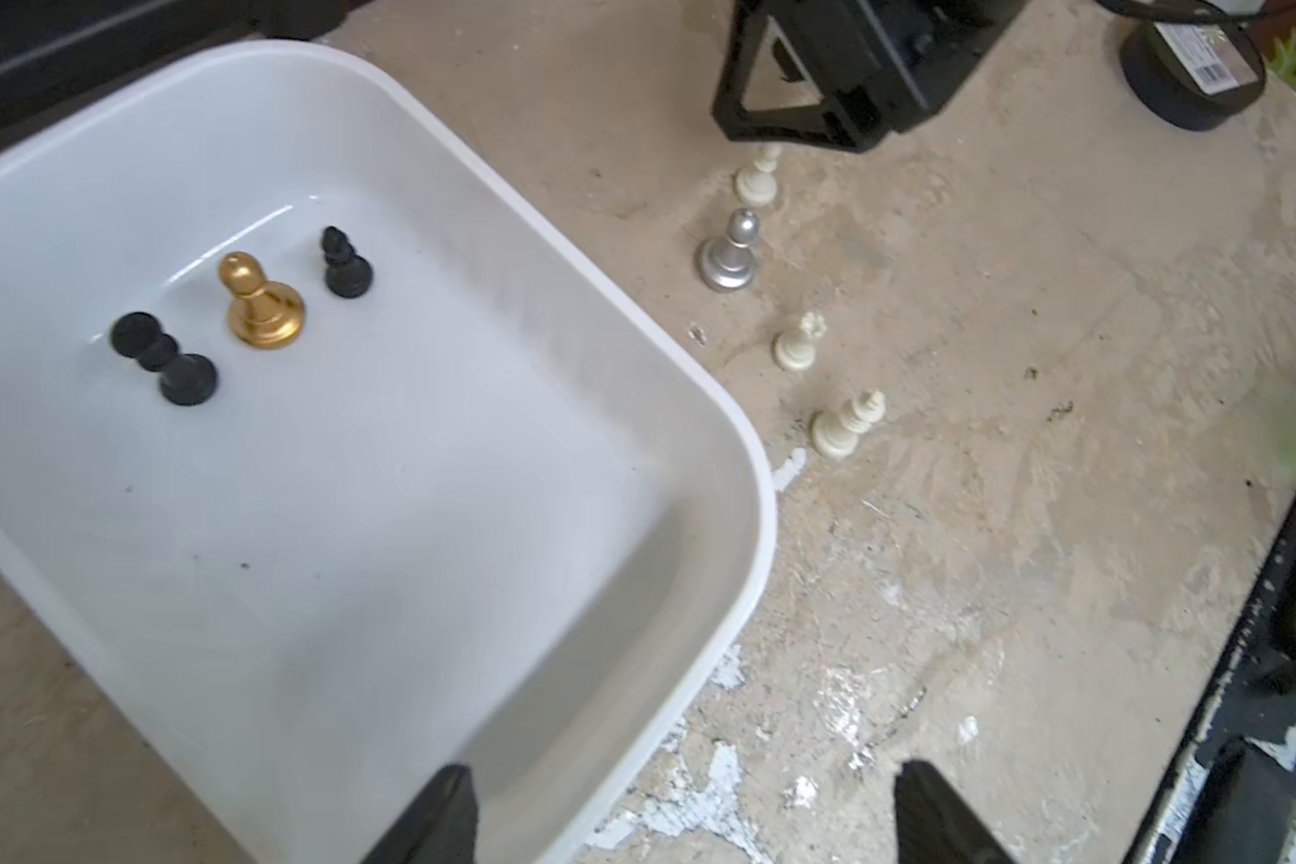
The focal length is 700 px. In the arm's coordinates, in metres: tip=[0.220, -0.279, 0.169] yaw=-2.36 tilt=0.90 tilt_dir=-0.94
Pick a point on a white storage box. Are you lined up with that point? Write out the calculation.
White storage box: at (708, 413)
Going straight down, the gripper lands at: (626, 774)
Error right in the picture ≈ 0.023 m
Error up in the picture ≈ 0.098 m
Picture right, in the arm's axes = (cos(yaw), sin(yaw)) = (cos(-2.36), sin(-2.36)) = (-0.710, -0.704)
Picture up, in the arm's axes = (-sin(yaw), cos(yaw)) = (0.704, -0.710)
Move = error right * picture right + error up * picture up = 0.023 * (-0.710, -0.704) + 0.098 * (0.704, -0.710) = (0.053, -0.086) m
Goal = tip + move = (0.220, -0.279) + (0.053, -0.086) = (0.273, -0.365) m
Length of the move = sqrt(0.053^2 + (-0.086)^2) = 0.101 m
Lined up (within 0.02 m)? 0.101 >= 0.02, so no
